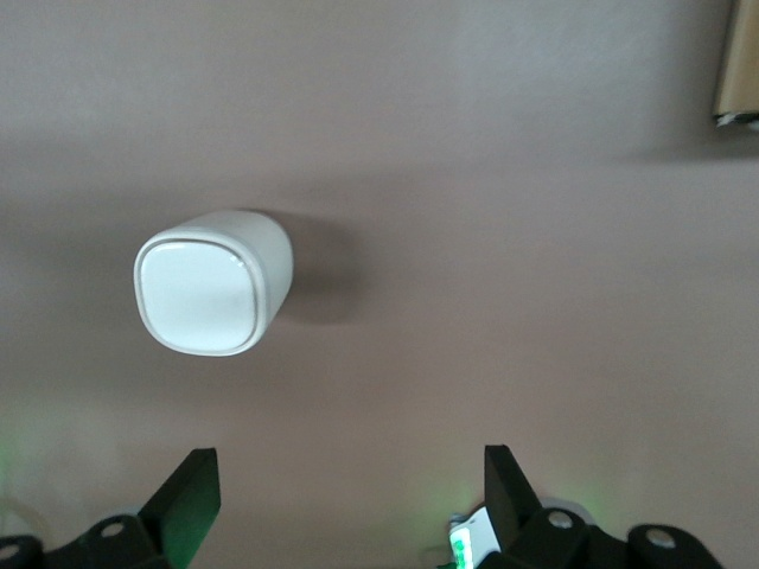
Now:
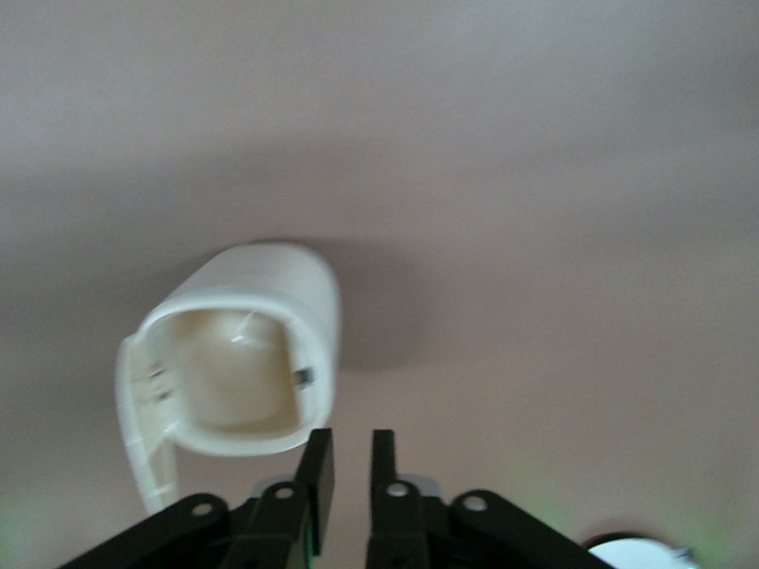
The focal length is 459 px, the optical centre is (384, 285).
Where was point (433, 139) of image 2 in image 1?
[371, 146]
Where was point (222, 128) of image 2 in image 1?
[219, 121]
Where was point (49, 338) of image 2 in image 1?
[70, 267]
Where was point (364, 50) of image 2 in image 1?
[325, 77]
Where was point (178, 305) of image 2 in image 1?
[166, 235]
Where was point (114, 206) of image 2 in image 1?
[134, 170]
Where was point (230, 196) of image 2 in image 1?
[220, 172]
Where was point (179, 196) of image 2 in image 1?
[182, 168]
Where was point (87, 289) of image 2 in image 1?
[104, 232]
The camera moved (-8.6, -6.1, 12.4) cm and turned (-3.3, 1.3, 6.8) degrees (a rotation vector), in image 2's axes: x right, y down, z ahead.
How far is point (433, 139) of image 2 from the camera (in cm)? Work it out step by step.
Match in image 1: (371, 146)
Lens distortion: small
Corrected for the turn = (371, 146) rotated by (3.3, -1.3, -6.8) degrees = (342, 120)
Disparity in x = 342 - 433 = -91 px
Pixels from centre = 342 - 384 = -42 px
Depth = (focal length · move right - pixels from centre · move ahead) / disparity = (459 · (-8.6) - (-42) · 12.4) / (-91) = (-3947.4 - (-520.8)) / (-91) = -3426.6 / (-91) = 37.7 cm
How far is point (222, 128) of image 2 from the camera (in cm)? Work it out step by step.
Match in image 1: (219, 121)
Lens distortion: small
Corrected for the turn = (219, 121) rotated by (3.3, -1.3, -6.8) degrees = (183, 111)
Disparity in x = 183 - 222 = -39 px
Pixels from centre = 183 - 384 = -201 px
Depth = (focal length · move right - pixels from centre · move ahead) / disparity = (459 · (-8.6) - (-201) · 12.4) / (-39) = (-3947.4 - (-2492.4)) / (-39) = -1455 / (-39) = 37.3 cm
